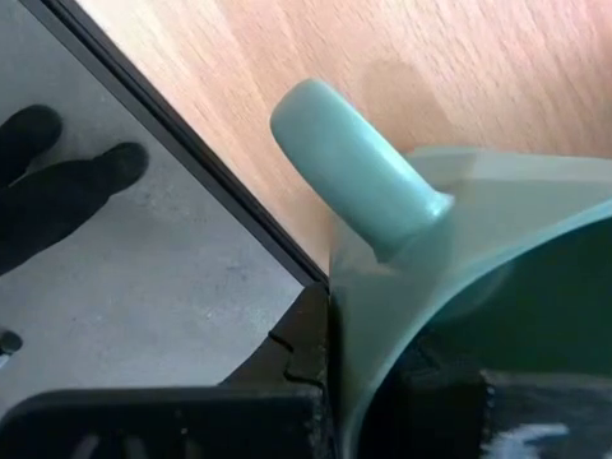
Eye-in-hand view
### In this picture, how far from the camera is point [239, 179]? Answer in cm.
Estimated at 15.1 centimeters.

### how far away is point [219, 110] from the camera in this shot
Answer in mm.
Approximately 140 millimeters.

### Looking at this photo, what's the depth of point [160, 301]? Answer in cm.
Somewhere near 115.9 centimeters.

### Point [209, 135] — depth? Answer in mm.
I'd say 143 millimeters.

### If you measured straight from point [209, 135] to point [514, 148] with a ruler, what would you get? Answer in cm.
Approximately 11.0 centimeters.

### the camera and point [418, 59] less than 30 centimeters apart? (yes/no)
Yes

